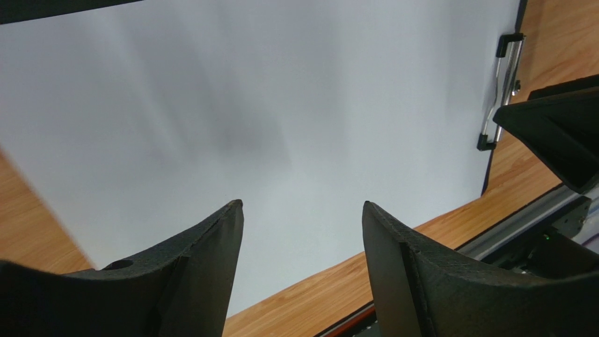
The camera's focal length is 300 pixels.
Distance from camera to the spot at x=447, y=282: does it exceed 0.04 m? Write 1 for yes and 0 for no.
1
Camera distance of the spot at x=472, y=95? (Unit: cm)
Its depth is about 24.4 cm.
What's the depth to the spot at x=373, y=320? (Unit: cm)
I'd estimate 33.4 cm.
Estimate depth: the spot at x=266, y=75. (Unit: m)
Looks like 0.169 m.
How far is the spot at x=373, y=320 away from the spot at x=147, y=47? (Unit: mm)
Straight line: 332 mm.
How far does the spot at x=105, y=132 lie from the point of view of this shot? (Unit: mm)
It's 148 mm away.
